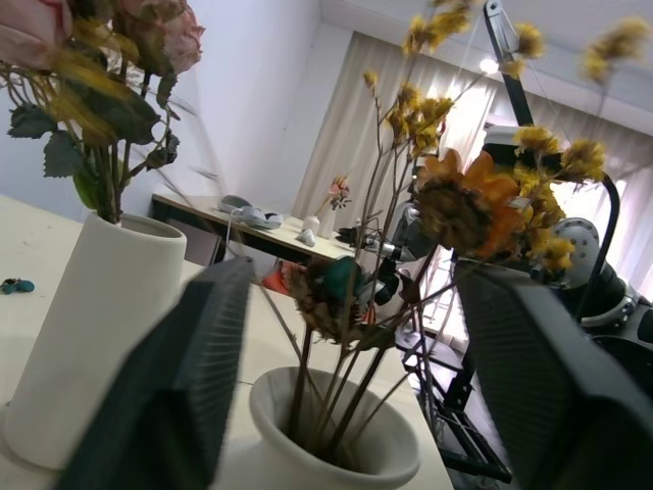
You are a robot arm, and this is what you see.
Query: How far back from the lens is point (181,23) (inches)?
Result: Approx. 7 inches.
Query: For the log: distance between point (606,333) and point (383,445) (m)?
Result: Approx. 0.24 meters.
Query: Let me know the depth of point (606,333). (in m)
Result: Approx. 0.36 meters.
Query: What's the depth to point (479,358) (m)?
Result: Approx. 0.09 meters.
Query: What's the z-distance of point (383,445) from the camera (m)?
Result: Approx. 0.28 meters.
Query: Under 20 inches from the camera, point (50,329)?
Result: Yes.
